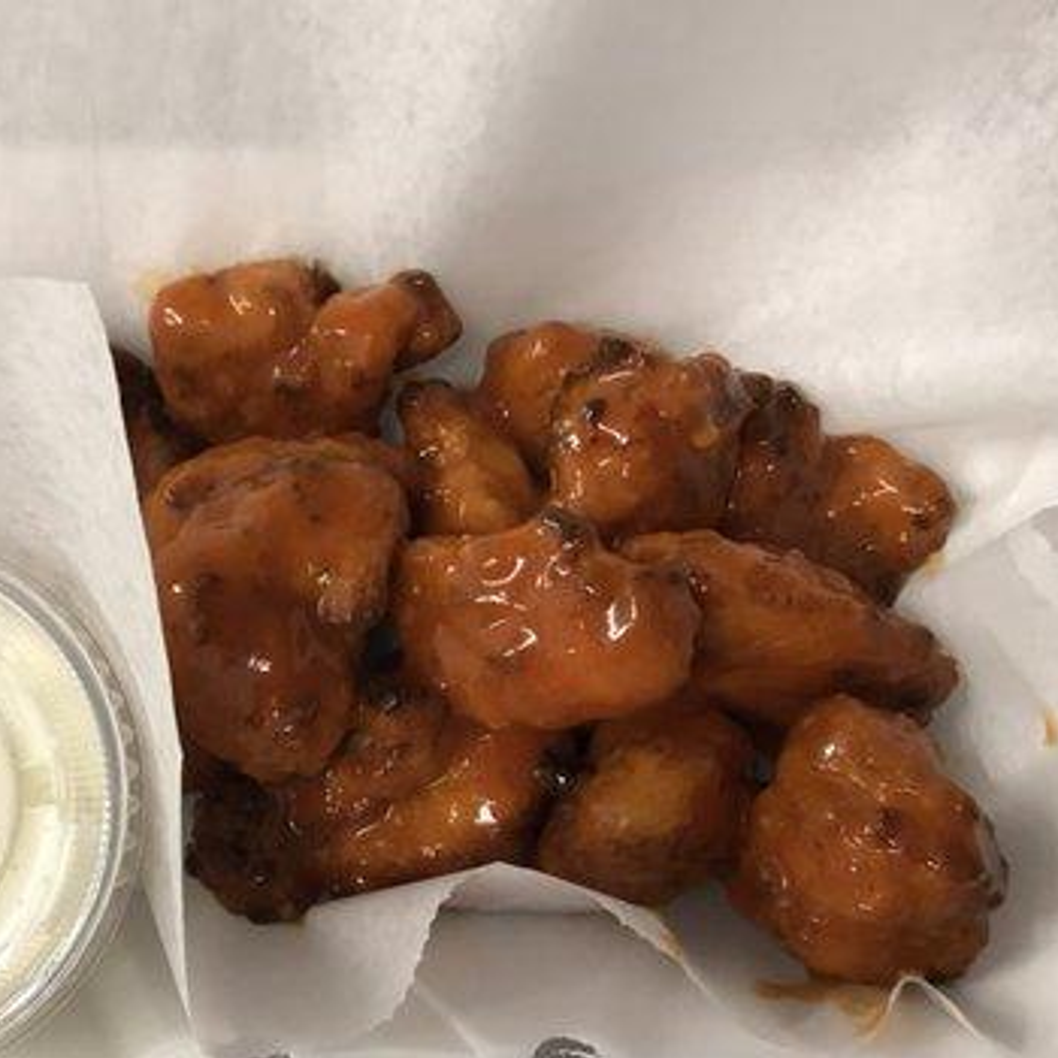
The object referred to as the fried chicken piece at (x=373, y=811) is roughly 2.1 in long.
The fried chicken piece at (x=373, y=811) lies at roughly 15.7 in from the camera.
